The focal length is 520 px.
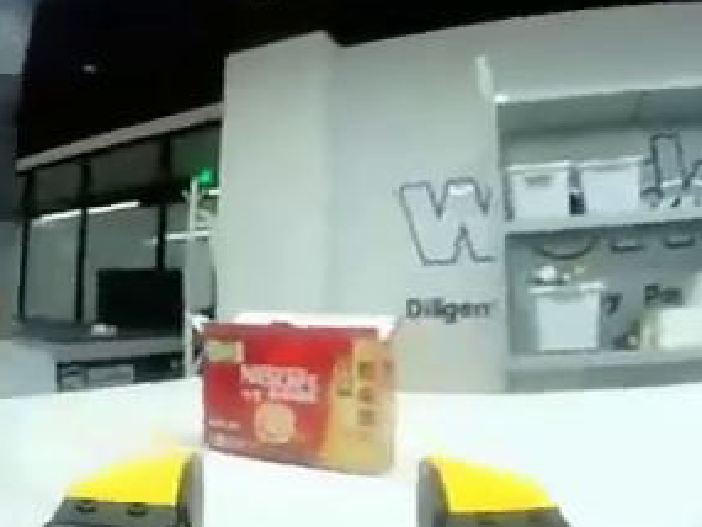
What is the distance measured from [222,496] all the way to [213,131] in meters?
3.776

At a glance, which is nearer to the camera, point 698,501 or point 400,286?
point 698,501

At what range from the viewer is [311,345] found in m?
0.595

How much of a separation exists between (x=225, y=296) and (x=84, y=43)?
6.281 ft

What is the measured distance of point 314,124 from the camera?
293.0 centimetres

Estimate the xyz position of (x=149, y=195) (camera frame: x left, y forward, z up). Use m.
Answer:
(1.672, 4.075, 0.543)

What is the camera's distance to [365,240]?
2993mm

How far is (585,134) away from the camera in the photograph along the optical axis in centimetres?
253.0

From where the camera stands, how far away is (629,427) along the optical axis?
2.190 feet

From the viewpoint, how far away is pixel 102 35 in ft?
9.259

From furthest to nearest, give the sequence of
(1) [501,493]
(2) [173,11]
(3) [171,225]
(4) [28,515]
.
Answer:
1. (3) [171,225]
2. (2) [173,11]
3. (4) [28,515]
4. (1) [501,493]

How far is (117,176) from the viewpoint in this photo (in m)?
4.219

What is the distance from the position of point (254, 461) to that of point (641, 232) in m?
2.471

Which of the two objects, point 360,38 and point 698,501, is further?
point 360,38

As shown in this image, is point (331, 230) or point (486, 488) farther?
point (331, 230)

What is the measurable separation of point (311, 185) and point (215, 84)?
137.4 centimetres

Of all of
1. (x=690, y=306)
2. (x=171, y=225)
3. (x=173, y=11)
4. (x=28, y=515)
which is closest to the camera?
(x=28, y=515)

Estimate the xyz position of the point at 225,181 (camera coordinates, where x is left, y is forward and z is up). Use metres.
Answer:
(0.768, 3.103, 0.500)

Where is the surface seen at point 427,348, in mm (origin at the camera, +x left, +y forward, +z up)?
(-423, 2842, -473)

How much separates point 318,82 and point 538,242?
155.5cm

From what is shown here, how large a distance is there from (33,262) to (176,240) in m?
1.771

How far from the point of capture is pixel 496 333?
270.2 centimetres

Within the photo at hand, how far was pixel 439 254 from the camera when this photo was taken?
111.91 inches
